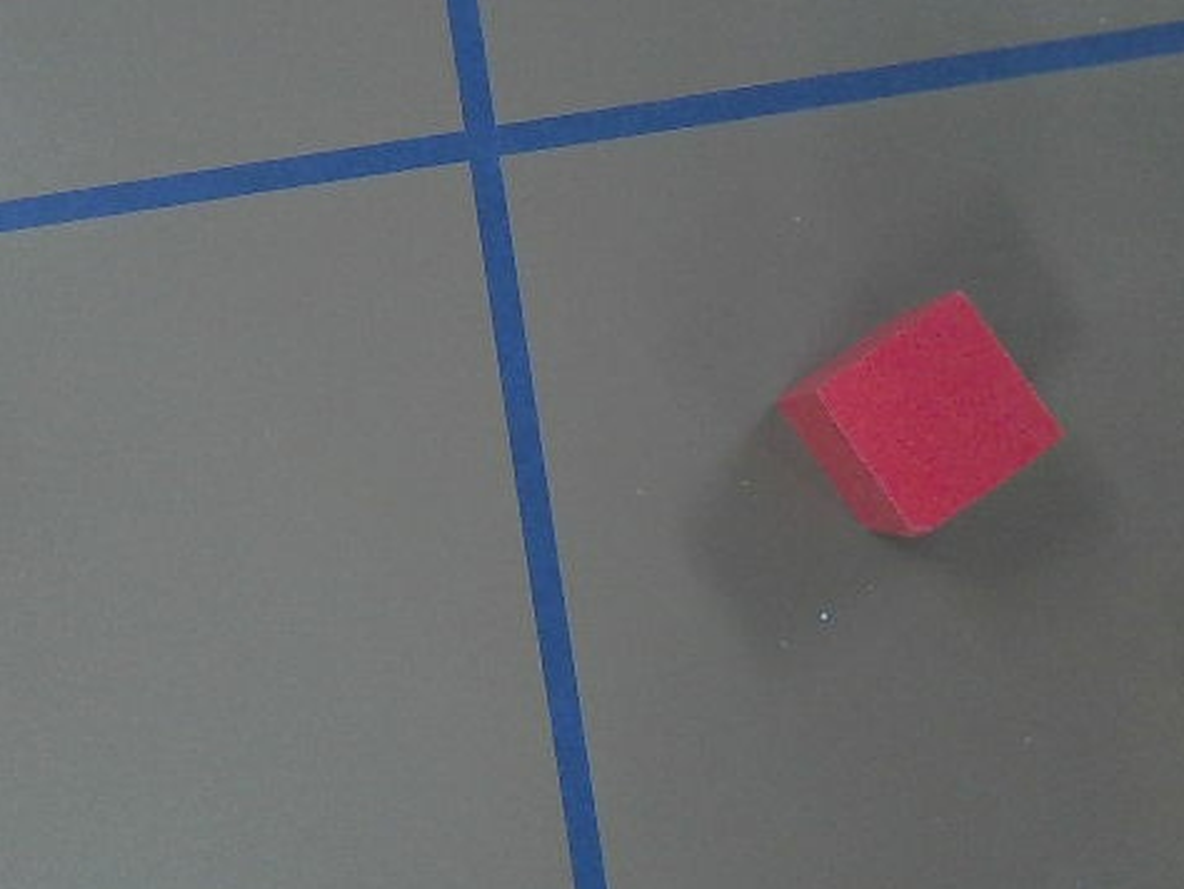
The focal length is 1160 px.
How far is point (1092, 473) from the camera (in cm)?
36.2
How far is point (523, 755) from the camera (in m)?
0.365
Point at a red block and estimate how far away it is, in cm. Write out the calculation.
Location: (922, 415)
Edges: (866, 341), (977, 498)
Span in pixels = sqrt((977 - 866)^2 + (498 - 341)^2) = 192 px
True span ≈ 5.1 cm
Distance = focal length * true span / span in pixels = 1160 * 5.1 / 192 = 30.8 cm
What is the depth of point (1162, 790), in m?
0.359
